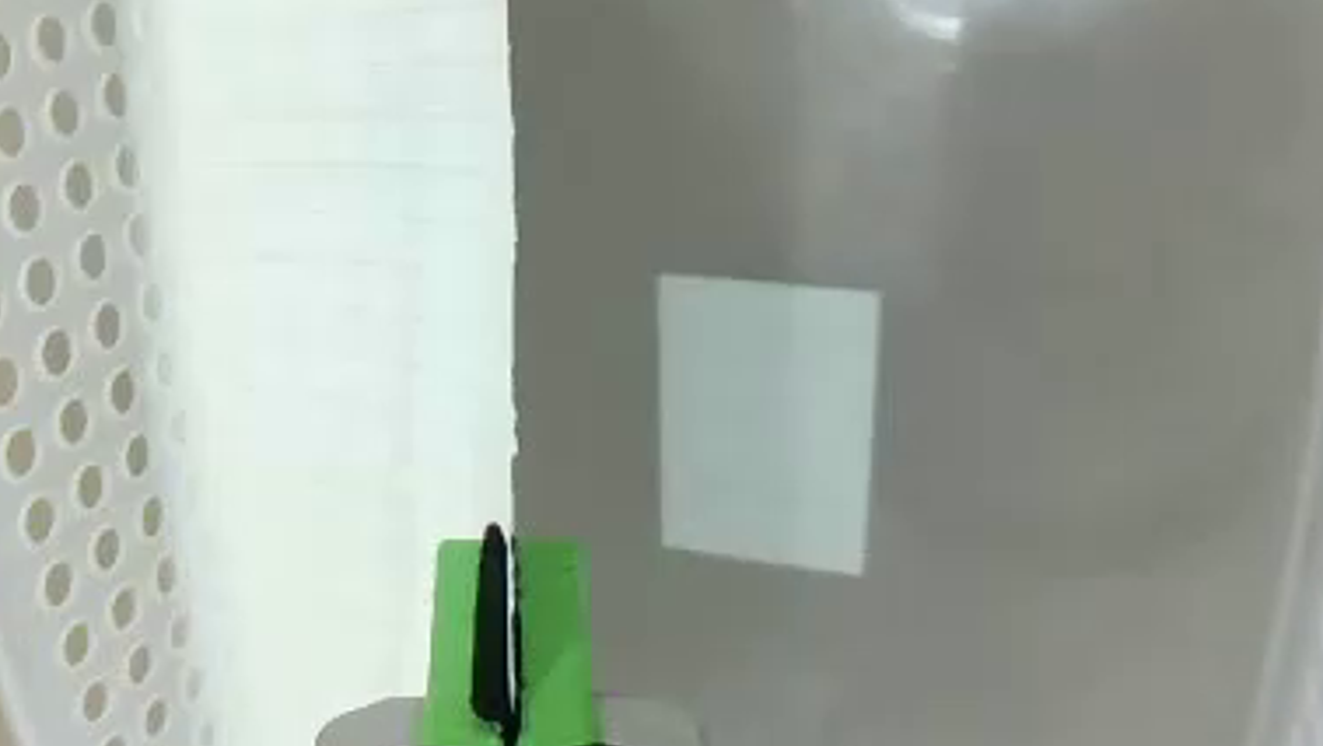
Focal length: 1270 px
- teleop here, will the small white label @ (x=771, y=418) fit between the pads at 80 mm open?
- yep
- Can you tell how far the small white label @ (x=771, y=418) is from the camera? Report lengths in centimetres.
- Roughly 20 cm from the viewpoint.
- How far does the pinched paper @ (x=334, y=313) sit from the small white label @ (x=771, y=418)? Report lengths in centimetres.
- It's about 7 cm.
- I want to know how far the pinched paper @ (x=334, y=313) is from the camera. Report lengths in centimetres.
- Approximately 21 cm.
